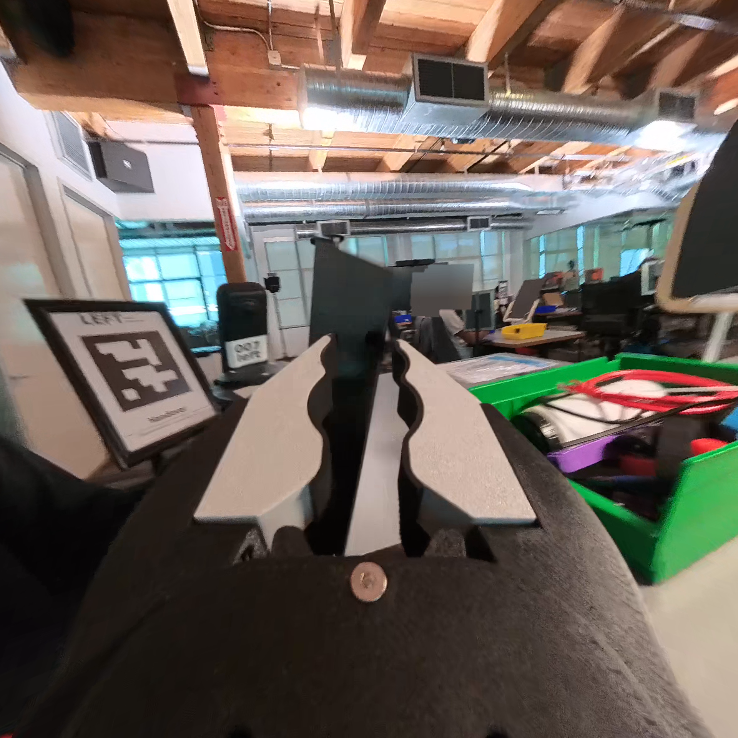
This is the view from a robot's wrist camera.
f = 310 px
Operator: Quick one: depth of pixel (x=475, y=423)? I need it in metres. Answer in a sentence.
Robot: Seen from the camera, pixel (x=475, y=423) lies at a depth of 0.089 metres.
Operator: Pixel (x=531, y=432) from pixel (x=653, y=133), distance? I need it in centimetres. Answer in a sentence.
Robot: The Euclidean distance from pixel (x=531, y=432) to pixel (x=653, y=133) measures 501.9 centimetres.
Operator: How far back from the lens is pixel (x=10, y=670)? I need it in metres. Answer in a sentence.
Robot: From where the picture was taken, pixel (x=10, y=670) is about 0.205 metres away.
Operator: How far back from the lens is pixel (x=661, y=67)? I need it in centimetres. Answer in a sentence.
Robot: Pixel (x=661, y=67) is at a depth of 350.8 centimetres.
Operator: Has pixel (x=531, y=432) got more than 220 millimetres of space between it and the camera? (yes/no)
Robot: Yes
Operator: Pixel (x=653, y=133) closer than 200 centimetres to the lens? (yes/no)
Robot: No
